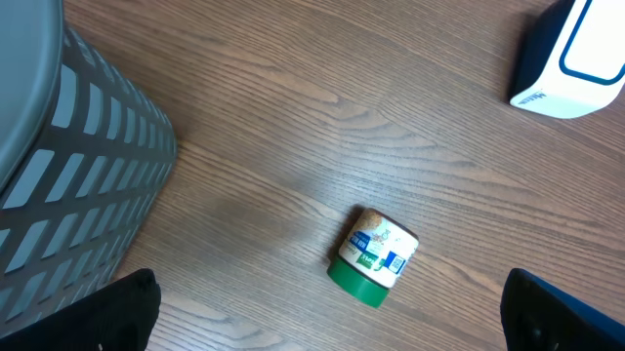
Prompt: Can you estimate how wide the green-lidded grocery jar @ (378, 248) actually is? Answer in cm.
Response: 6.3 centimetres

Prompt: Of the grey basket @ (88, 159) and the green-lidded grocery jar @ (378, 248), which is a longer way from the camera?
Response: the green-lidded grocery jar

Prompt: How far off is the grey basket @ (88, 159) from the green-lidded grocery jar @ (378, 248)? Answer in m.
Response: 0.245 metres

